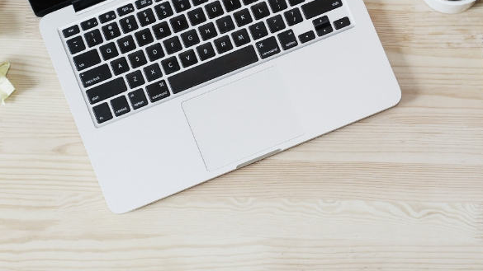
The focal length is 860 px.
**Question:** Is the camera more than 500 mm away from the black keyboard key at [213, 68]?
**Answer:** yes

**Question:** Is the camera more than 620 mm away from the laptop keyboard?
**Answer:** yes

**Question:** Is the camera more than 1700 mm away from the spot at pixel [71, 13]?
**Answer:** no

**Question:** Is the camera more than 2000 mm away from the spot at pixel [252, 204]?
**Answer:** no

